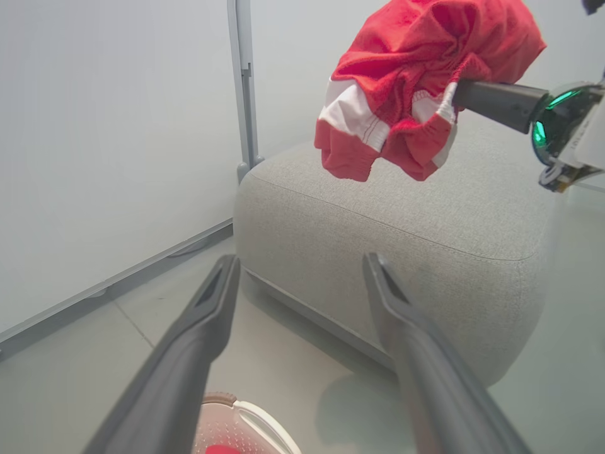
A string stretched from the point at (317,249) to the point at (454,70) would measure 0.353 m.
Between the point at (317,249) and the point at (72,376), the more distant from the lens is the point at (72,376).
From the point at (469,424) to the point at (72,376) it is 0.749 m.
Looking through the camera, the point at (454,70) is about 0.179 m away.
